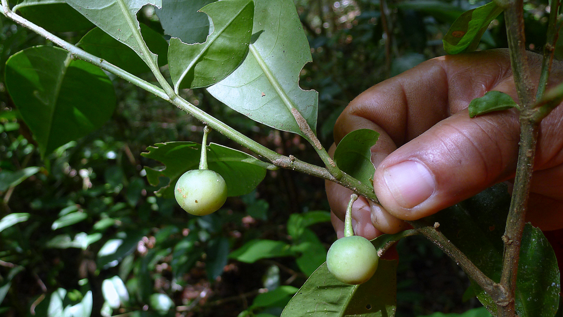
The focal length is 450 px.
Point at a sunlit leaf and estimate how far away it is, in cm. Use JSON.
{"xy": [216, 161], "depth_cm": 14.7}
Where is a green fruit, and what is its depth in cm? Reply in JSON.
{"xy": [200, 192], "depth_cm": 12.5}
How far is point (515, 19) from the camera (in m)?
0.098
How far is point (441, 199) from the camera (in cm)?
15.1
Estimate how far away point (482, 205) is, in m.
0.164
